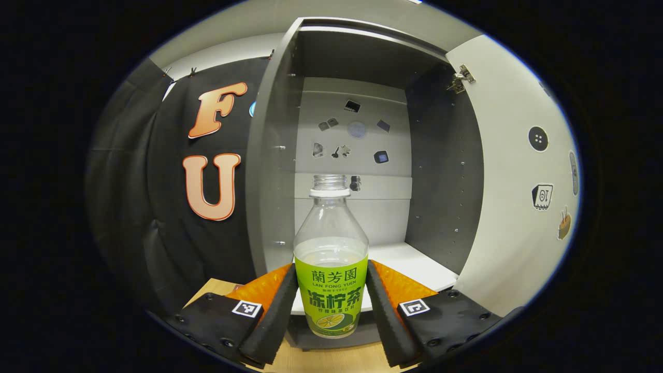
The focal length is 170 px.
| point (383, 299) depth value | 76 millimetres |
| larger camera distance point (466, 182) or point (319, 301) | Point (466, 182) |
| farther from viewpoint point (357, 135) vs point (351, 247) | Point (357, 135) |
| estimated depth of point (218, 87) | 527 millimetres |
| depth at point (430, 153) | 375 millimetres |
